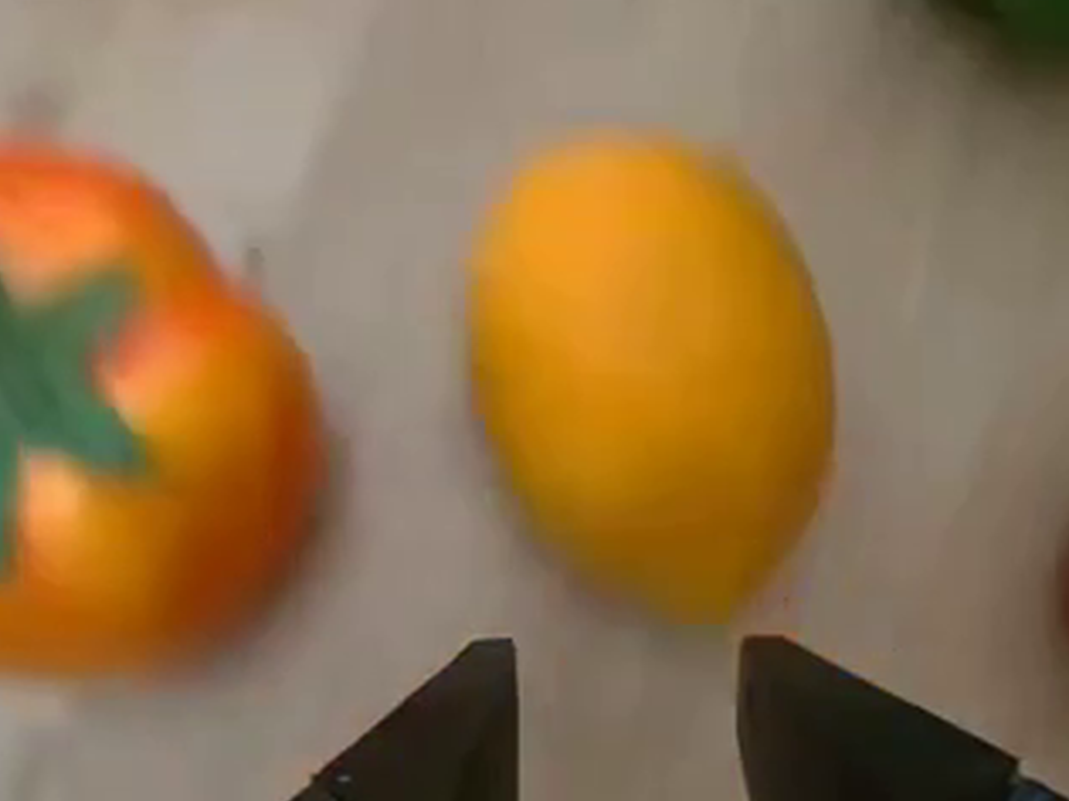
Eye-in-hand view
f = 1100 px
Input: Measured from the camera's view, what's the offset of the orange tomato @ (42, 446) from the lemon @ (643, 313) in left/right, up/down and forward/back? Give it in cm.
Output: 7.8 cm to the left, 1.9 cm down and 1.4 cm back
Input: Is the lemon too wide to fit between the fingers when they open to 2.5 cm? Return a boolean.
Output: true
